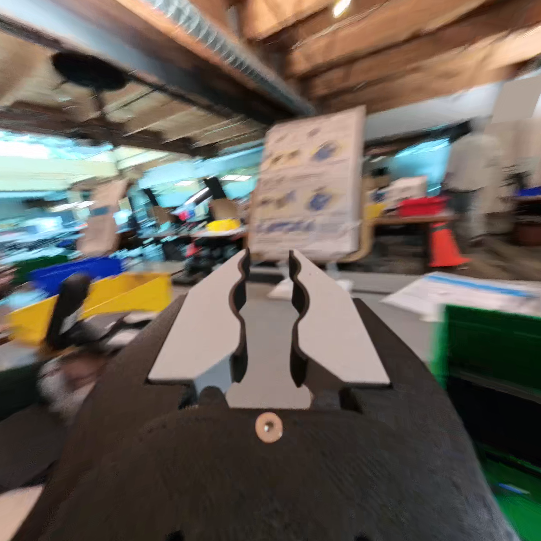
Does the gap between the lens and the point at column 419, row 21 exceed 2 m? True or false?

true

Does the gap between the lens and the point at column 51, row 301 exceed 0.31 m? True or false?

true

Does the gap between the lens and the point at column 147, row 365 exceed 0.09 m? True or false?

false

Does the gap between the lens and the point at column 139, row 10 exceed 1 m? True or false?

true

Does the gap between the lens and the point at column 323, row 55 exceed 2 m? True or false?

true

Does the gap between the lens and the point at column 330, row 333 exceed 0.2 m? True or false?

false

